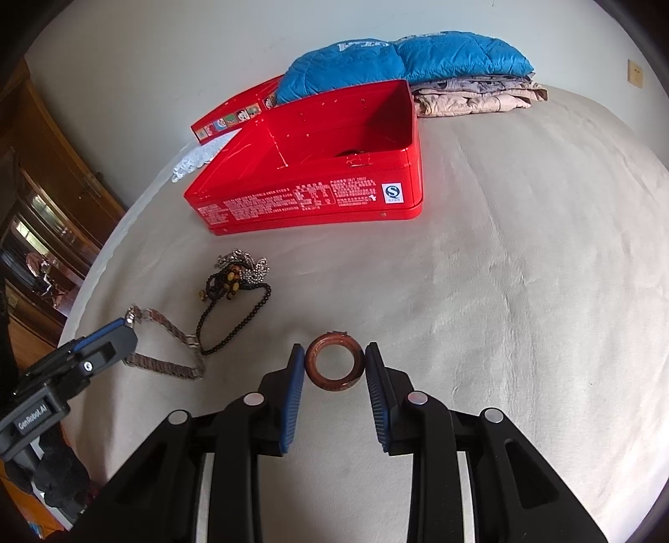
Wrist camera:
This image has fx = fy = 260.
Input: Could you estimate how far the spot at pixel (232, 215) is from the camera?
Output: The z-distance from the camera to the spot at pixel (232, 215) is 25.3 cm.
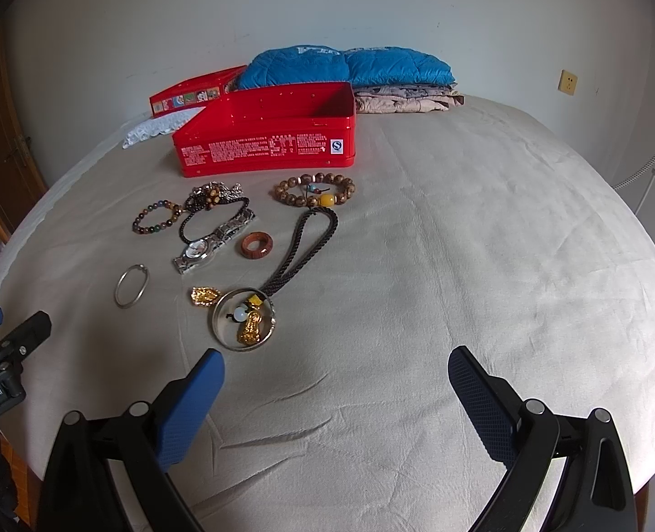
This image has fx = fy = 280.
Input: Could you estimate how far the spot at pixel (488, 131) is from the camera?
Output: The z-distance from the camera to the spot at pixel (488, 131) is 45.7 cm.
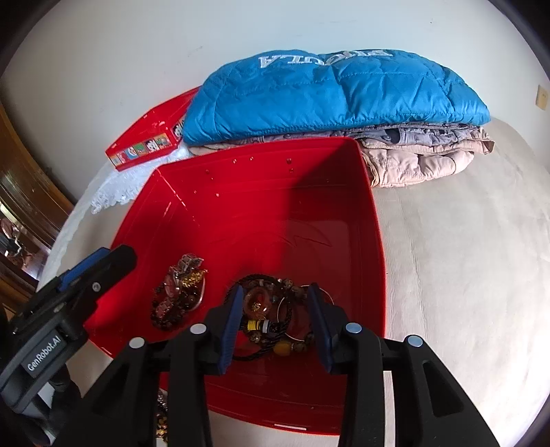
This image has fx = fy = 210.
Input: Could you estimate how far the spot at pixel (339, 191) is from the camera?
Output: The z-distance from the camera to the spot at pixel (339, 191) is 22.6 cm.
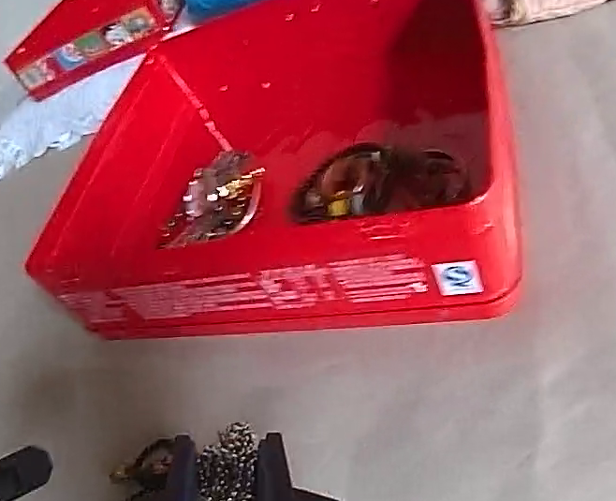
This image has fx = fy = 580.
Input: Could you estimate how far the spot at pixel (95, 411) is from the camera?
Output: The z-distance from the camera to the spot at pixel (95, 411) is 29.2 cm.
